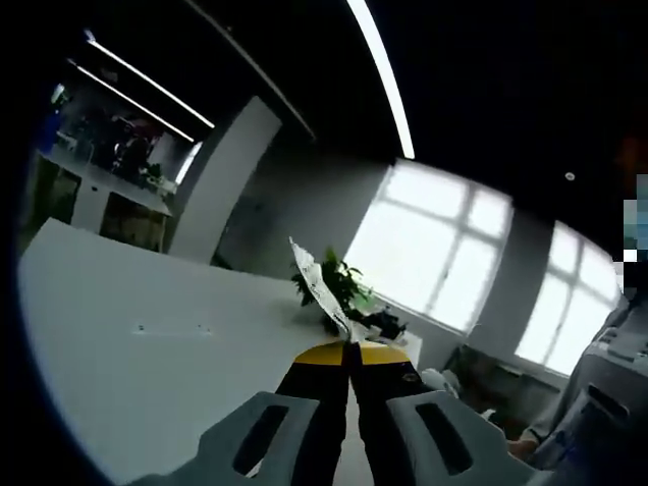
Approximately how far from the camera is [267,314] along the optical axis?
0.90m

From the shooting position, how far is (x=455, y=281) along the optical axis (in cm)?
207.0

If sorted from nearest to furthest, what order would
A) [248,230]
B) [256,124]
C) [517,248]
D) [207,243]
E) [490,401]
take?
[490,401] < [517,248] < [256,124] < [207,243] < [248,230]

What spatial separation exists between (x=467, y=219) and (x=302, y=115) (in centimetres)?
259.4

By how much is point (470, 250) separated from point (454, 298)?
589mm

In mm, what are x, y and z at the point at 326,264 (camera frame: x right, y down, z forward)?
(13, 111, 1123)

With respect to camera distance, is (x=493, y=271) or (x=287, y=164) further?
(x=287, y=164)

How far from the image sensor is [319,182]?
3.03 meters

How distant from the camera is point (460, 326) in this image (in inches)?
75.54

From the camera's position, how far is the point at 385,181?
268.9 cm

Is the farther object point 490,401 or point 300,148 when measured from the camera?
point 300,148

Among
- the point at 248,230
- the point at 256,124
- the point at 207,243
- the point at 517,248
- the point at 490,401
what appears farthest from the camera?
the point at 248,230

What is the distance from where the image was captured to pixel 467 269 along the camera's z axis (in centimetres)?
204.6

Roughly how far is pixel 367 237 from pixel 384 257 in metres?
0.32

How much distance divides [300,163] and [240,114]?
1.29 meters

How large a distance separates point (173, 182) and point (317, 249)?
4.06 metres

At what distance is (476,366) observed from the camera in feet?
4.73

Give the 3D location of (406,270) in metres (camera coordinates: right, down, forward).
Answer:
(0.935, 0.314, 2.330)

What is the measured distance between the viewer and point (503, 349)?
4.985 feet

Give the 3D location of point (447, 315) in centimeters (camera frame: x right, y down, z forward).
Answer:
(136.2, 80.5, 201.5)

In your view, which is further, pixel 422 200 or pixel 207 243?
pixel 207 243

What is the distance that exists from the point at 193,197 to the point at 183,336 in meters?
2.30

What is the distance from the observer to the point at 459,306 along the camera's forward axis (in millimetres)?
1987
